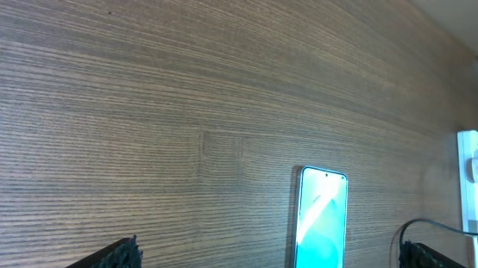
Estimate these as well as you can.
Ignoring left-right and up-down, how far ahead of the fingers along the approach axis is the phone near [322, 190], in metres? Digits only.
0.176
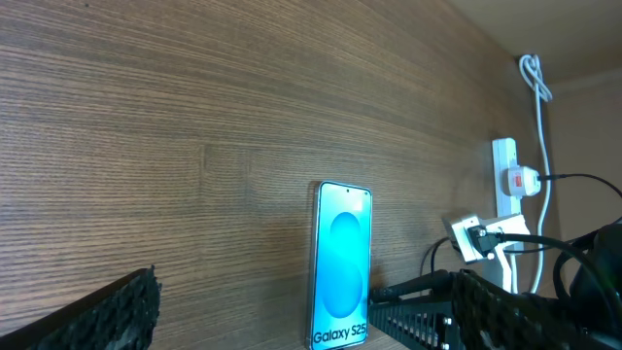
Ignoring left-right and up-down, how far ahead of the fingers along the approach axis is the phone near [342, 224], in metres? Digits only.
0.171
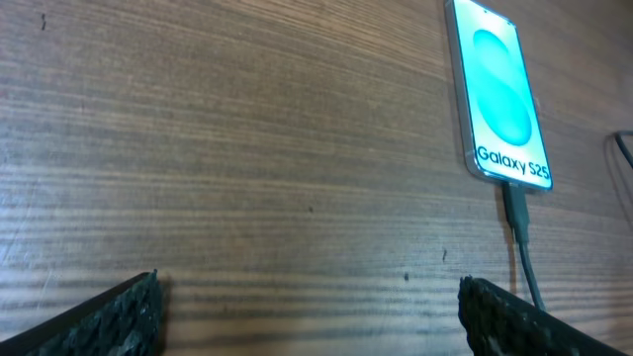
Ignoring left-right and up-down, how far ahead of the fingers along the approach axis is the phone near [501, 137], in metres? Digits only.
0.120
